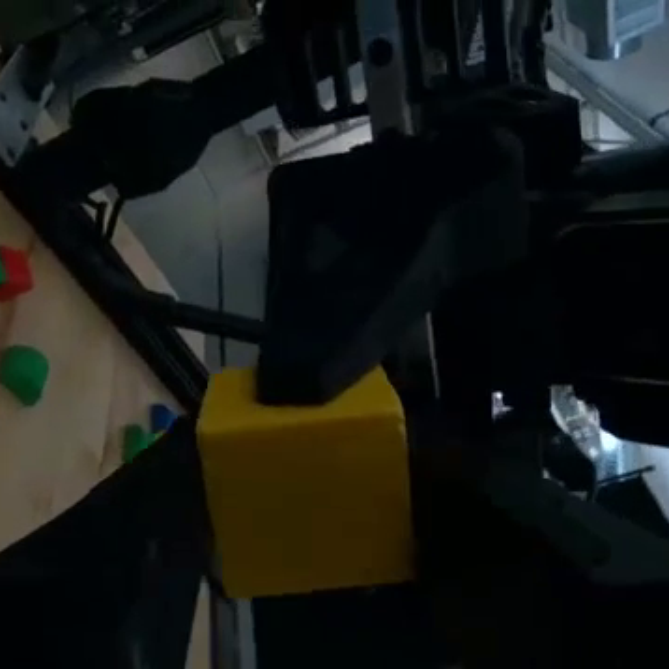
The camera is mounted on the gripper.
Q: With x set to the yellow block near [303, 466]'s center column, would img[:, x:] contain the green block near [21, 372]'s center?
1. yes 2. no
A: 2
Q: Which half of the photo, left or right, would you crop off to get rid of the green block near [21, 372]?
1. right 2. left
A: 2
